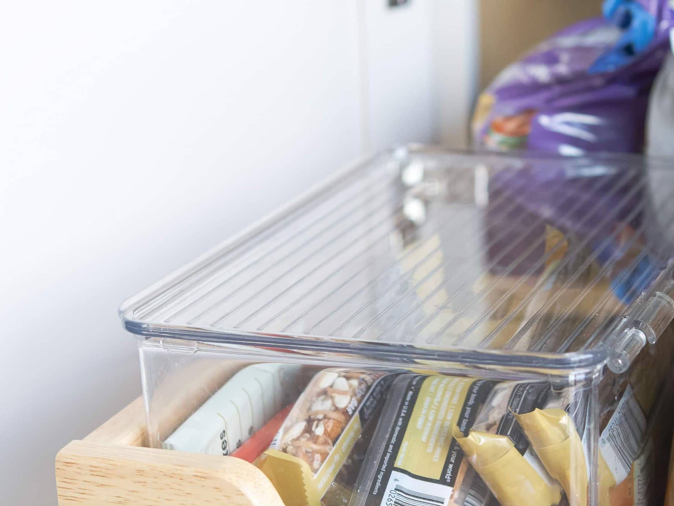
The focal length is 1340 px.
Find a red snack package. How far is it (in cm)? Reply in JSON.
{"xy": [262, 437], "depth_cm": 56.7}
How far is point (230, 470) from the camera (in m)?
0.513
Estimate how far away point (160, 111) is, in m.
0.730
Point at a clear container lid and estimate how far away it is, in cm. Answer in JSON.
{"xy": [454, 264], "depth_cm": 67.8}
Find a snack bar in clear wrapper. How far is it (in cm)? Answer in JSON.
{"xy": [417, 463], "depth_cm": 53.9}
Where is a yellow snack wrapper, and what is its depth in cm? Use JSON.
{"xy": [567, 459], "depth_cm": 52.0}
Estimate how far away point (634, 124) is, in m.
0.874
